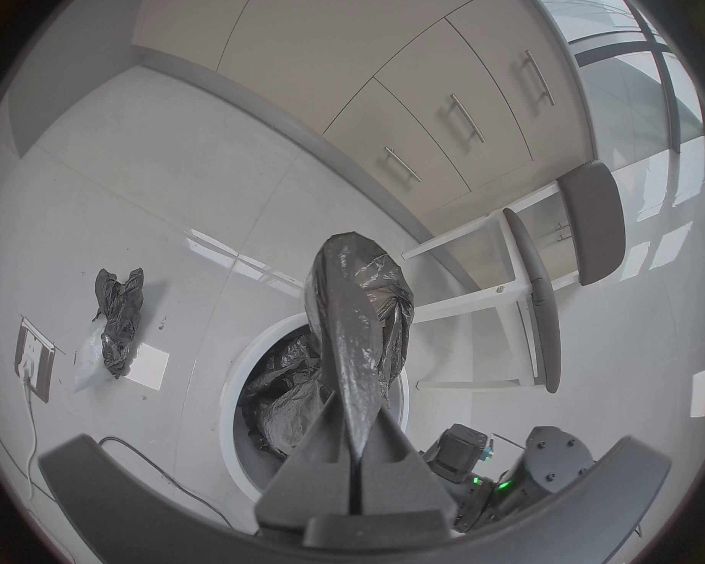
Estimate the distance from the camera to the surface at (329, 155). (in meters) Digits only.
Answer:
0.596
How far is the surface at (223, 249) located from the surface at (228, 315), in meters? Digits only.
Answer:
0.138
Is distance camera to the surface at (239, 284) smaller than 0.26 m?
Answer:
No
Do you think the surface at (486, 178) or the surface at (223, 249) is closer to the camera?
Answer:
surface at (223, 249)
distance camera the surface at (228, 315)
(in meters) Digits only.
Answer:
0.343
